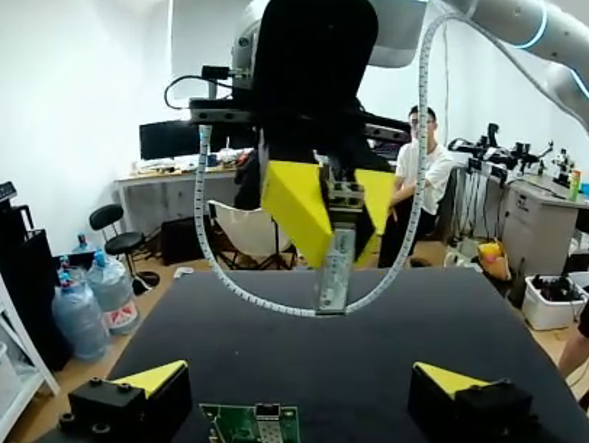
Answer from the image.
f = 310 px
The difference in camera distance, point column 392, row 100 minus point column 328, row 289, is ninety-nine inches.
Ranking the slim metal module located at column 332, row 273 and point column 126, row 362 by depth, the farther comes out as point column 126, row 362.
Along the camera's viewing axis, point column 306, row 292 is twenty-two inches out.
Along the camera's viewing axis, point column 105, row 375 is forty-seven inches out.
